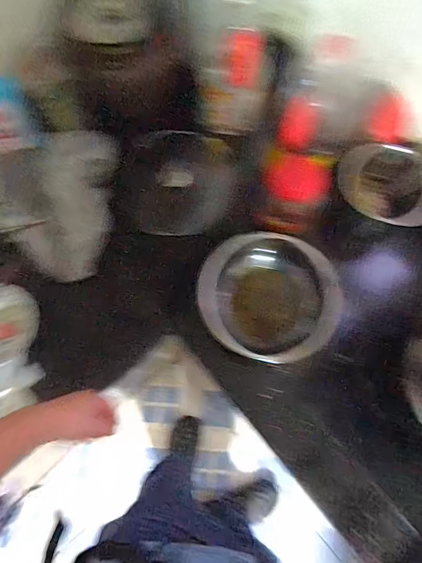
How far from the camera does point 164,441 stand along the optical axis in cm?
130.4

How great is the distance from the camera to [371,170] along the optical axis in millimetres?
652

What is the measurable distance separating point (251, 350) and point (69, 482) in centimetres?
93.6

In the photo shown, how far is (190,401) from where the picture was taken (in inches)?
52.11

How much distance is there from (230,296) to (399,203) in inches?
13.60

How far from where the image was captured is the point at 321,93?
2.077ft

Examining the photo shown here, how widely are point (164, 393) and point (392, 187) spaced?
1.034m

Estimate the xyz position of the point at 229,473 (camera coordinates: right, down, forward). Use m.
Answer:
(0.064, 0.654, 1.246)

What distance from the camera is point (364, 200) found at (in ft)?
2.167

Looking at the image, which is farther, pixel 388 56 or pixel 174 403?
pixel 174 403

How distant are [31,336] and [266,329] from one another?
41.0 centimetres

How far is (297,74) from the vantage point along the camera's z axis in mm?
680

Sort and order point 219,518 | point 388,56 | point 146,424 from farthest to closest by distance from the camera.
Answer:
point 146,424 → point 219,518 → point 388,56

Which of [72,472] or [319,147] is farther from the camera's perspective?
[72,472]

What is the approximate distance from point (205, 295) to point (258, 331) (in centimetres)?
11.6

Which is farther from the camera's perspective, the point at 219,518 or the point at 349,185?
the point at 219,518

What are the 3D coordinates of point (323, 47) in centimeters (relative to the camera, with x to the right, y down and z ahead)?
(20.0, -41.7, 65.3)

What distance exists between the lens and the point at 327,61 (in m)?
0.666

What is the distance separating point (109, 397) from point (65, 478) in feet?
0.913

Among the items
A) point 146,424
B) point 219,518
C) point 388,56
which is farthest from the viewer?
point 146,424

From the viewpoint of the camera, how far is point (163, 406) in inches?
52.82

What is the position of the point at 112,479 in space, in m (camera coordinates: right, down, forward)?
(-0.339, 0.683, 1.263)

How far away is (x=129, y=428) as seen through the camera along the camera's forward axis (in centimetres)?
132.9
